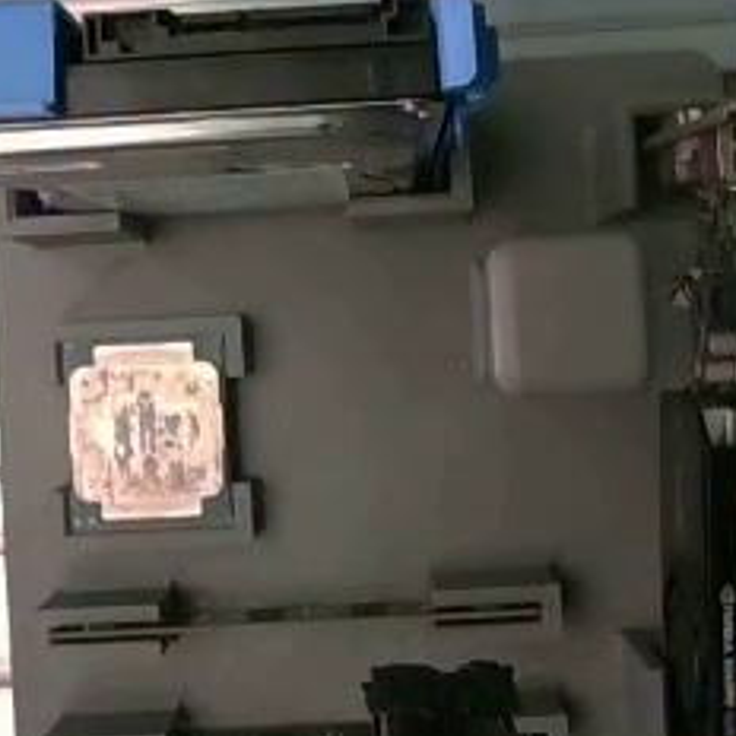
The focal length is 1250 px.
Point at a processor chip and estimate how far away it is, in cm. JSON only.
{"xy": [147, 410], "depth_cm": 35.2}
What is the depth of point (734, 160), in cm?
29.0
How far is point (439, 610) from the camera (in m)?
0.35
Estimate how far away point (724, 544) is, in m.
0.29
